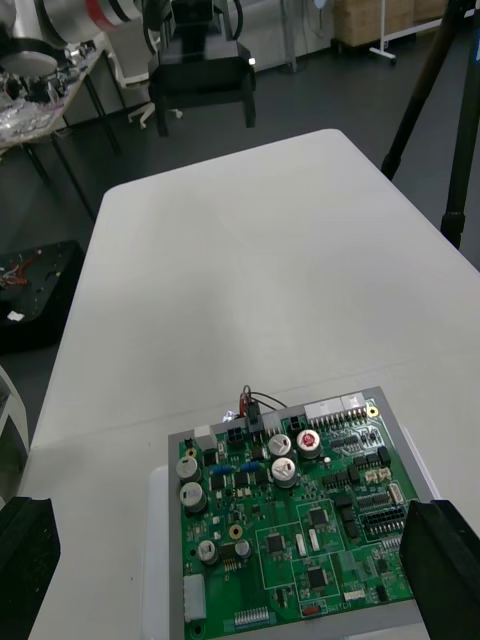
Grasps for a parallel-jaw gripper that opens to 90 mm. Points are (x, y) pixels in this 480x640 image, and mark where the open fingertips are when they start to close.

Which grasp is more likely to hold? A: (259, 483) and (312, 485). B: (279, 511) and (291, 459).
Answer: A

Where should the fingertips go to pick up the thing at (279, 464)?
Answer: [[280, 430], [288, 501]]

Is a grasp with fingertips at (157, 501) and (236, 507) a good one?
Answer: Yes

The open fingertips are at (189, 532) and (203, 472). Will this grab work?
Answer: No

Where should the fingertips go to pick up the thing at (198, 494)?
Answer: [[165, 512], [227, 487]]

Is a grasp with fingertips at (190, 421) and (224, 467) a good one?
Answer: Yes

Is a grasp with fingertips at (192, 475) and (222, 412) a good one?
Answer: Yes

